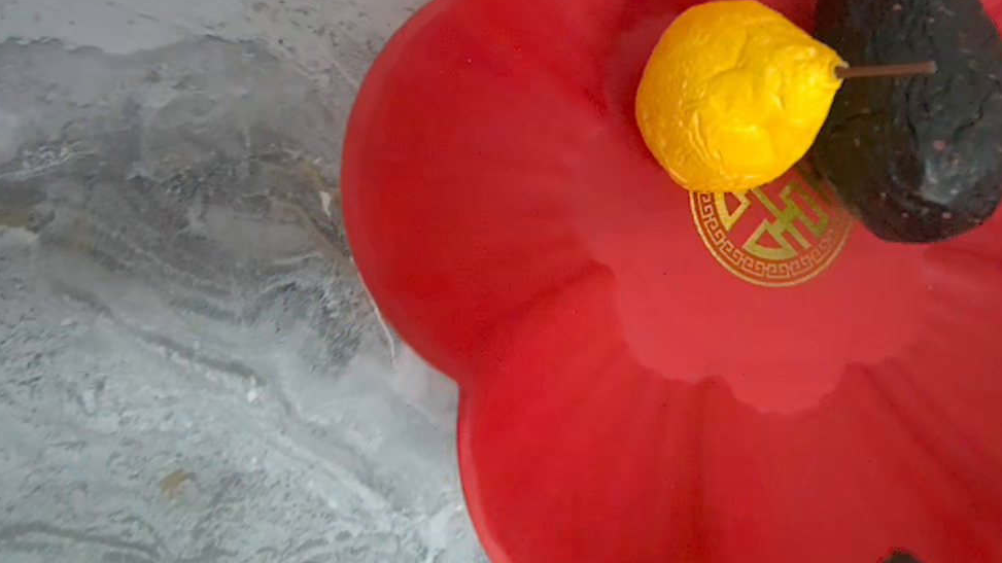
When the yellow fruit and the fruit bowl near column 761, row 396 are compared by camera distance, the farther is the fruit bowl.
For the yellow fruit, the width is 4.9 cm.
